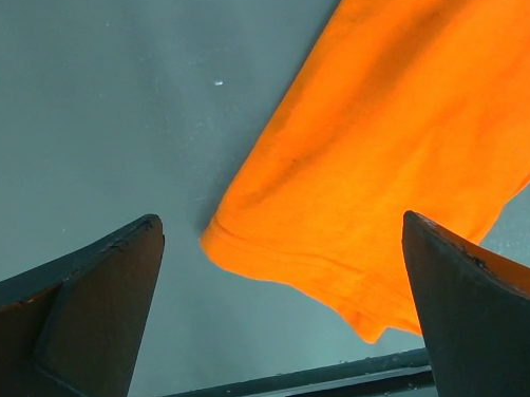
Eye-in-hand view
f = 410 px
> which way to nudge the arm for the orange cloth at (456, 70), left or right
Right.
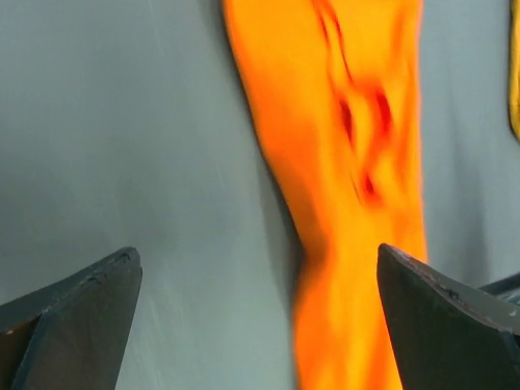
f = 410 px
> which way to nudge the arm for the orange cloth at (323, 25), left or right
Right.
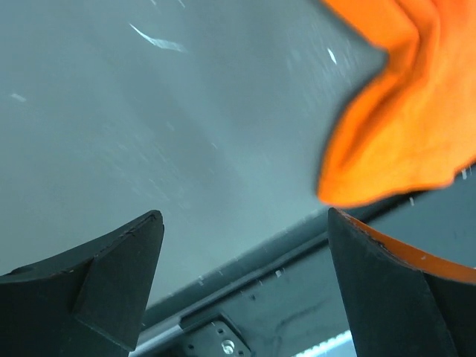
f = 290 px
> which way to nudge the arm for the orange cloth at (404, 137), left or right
Right.
